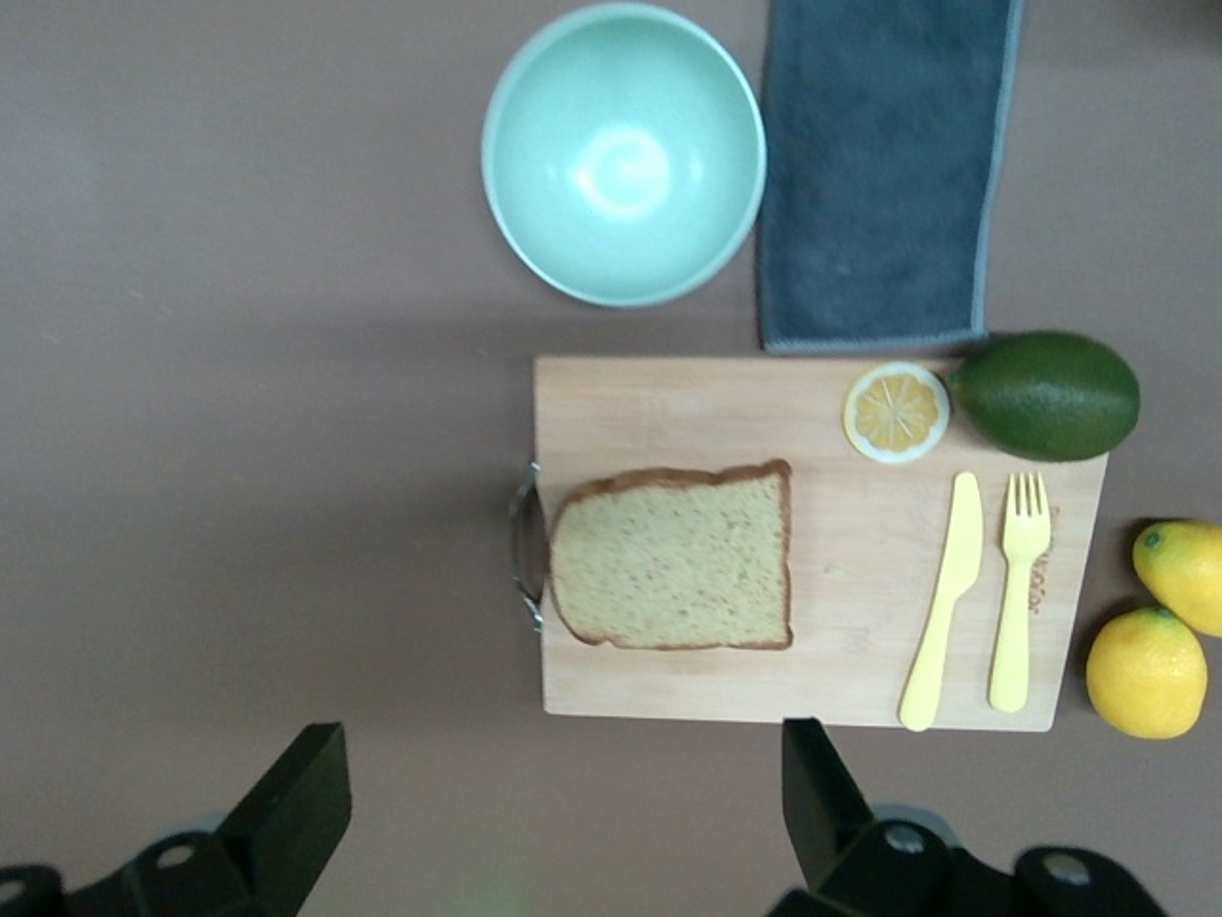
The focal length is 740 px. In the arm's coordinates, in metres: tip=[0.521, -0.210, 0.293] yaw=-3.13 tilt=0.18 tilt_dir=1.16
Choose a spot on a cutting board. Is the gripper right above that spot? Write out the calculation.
Cutting board: pixel (613, 415)
Spot straight below the gripper: (628, 428)
Offset right in the image ≈ -0.009 m
Offset up in the image ≈ 0.008 m
Image right, in the arm's axes = (cos(yaw), sin(yaw)) = (cos(-3.13), sin(-3.13)) = (-1.000, -0.012)
Image up, in the arm's axes = (-sin(yaw), cos(yaw)) = (0.012, -1.000)
Move = offset right · image right + offset up · image up = -0.009 · (-1.000, -0.012) + 0.008 · (0.012, -1.000) = (0.009, -0.008) m
New position = tip + move = (0.521, -0.210) + (0.009, -0.008) = (0.530, -0.218) m
Length of the move = √(0.009² + (-0.008)²) = 0.012 m
Lined up (within 0.02 m)? 0.012 < 0.02, so yes
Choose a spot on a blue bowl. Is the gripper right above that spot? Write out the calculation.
Blue bowl: pixel (625, 163)
Spot straight below the gripper: (628, 428)
Offset right in the image ≈ 0.000 m
Offset up in the image ≈ 0.145 m
Image right, in the arm's axes = (cos(yaw), sin(yaw)) = (cos(-3.13), sin(-3.13)) = (-1.000, -0.012)
Image up, in the arm's axes = (-sin(yaw), cos(yaw)) = (0.012, -1.000)
Move = offset right · image right + offset up · image up = 0.000 · (-1.000, -0.012) + 0.145 · (0.012, -1.000) = (0.002, -0.145) m
New position = tip + move = (0.521, -0.210) + (0.002, -0.145) = (0.523, -0.355) m
Length of the move = √(0.002² + (-0.145)²) = 0.145 m
Lined up (within 0.02 m)? 0.145 ≥ 0.02, so no
